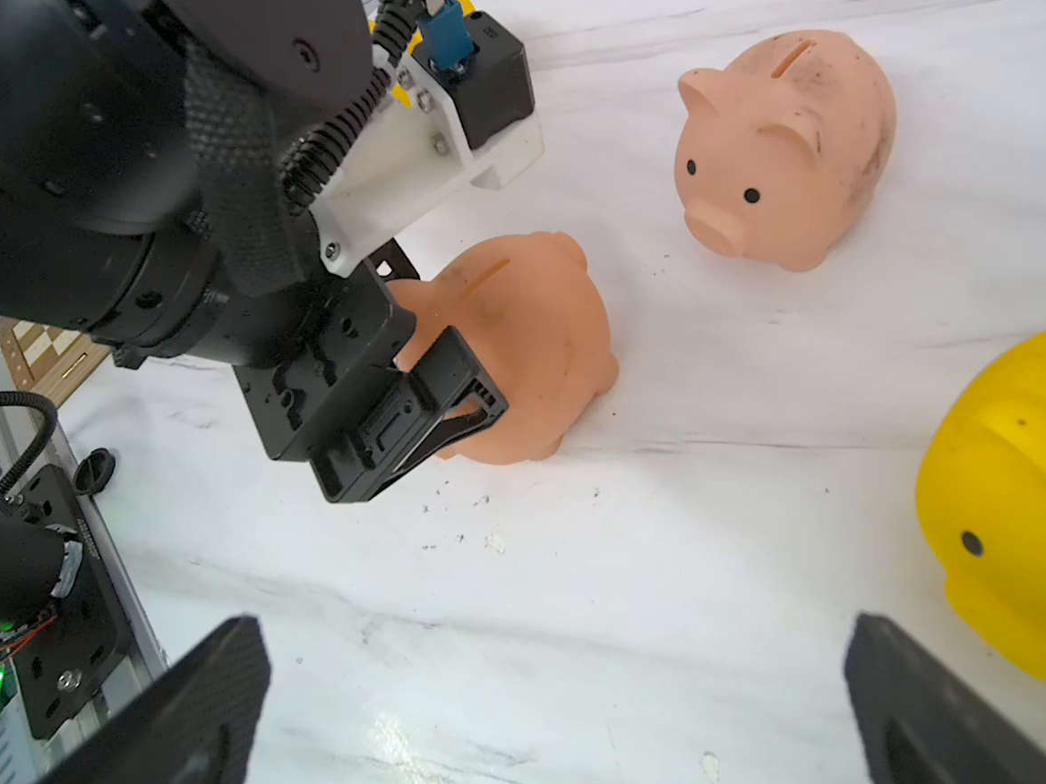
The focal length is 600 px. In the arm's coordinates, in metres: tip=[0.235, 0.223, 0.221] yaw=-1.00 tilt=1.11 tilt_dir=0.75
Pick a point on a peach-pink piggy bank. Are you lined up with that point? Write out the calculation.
Peach-pink piggy bank: pixel (519, 298)
Spot straight below the gripper: (719, 730)
Error right in the image ≈ -0.055 m
Error up in the image ≈ 0.152 m
Image right, in the arm's axes = (cos(yaw), sin(yaw)) = (cos(-1.00), sin(-1.00)) = (0.540, -0.841)
Image up, in the arm's axes = (-sin(yaw), cos(yaw)) = (0.841, 0.540)
Move = error right · image right + error up · image up = -0.055 · (0.540, -0.841) + 0.152 · (0.841, 0.540) = (0.098, 0.128) m
New position = tip + move = (0.235, 0.223) + (0.098, 0.128) = (0.333, 0.351) m
Distance to move = √(0.098² + 0.128²) = 0.161 m
Lined up (within 0.02 m)? 0.161 ≥ 0.02, so no
